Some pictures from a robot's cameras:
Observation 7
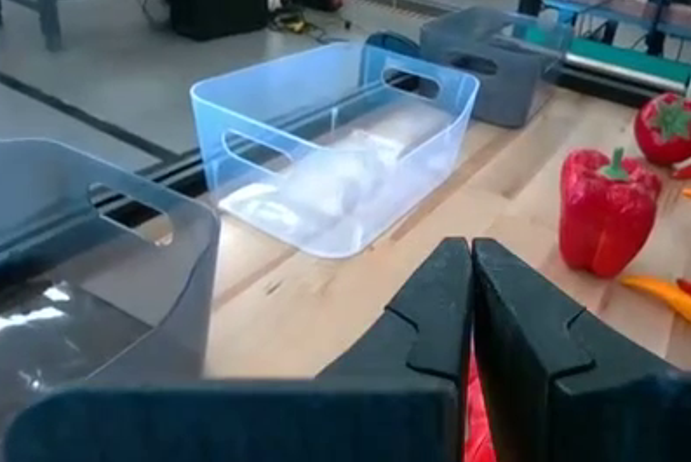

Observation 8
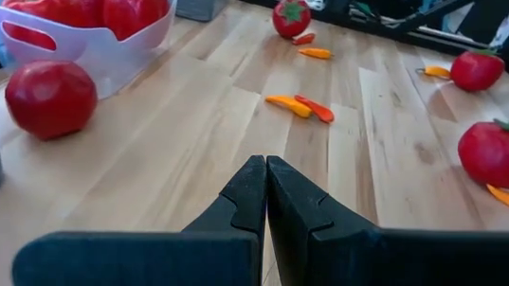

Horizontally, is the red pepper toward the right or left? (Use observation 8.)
left
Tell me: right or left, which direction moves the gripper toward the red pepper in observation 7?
right
